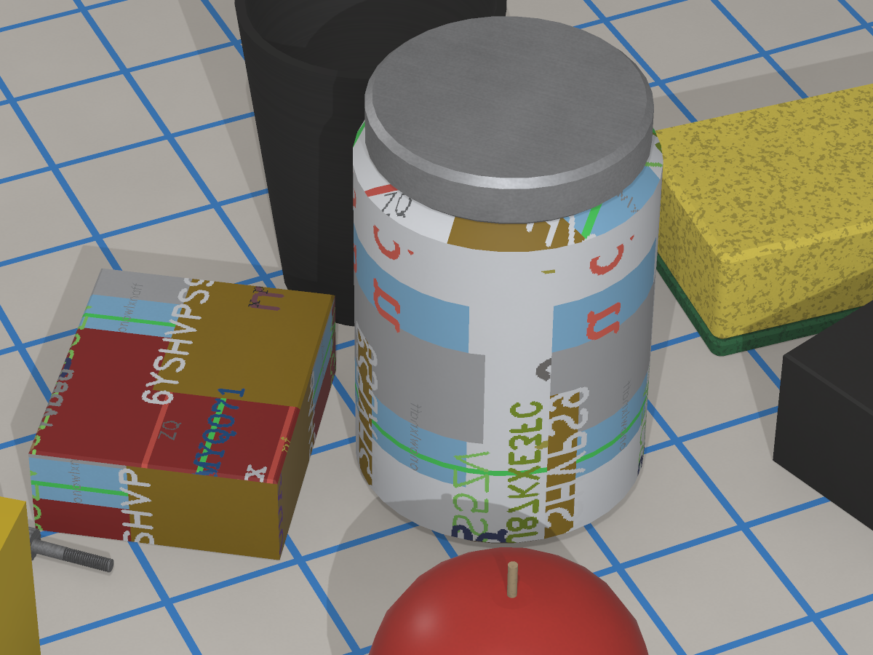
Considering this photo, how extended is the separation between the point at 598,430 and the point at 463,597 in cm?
10.3

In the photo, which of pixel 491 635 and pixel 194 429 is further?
pixel 194 429

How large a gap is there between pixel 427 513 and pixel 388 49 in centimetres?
16.2

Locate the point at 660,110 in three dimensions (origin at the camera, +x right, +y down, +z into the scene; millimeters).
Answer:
(74, -72, 1096)

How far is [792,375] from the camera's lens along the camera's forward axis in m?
0.939

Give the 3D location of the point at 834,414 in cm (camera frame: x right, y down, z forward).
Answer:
(11.2, 2.4, 93.1)

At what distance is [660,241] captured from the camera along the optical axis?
1.021 metres

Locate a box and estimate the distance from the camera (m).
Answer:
(185, 414), 0.932 m

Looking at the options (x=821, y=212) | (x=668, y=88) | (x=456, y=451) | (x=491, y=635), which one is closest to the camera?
(x=491, y=635)

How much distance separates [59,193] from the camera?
41.68 inches

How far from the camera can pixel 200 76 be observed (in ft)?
3.635

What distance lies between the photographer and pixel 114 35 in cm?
112.6

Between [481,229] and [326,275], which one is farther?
[326,275]

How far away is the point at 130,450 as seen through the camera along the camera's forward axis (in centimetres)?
92.1

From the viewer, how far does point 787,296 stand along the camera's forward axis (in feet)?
3.257

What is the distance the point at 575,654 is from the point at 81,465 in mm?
173

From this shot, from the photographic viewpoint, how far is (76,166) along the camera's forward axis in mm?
1070

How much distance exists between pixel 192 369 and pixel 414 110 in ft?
0.388
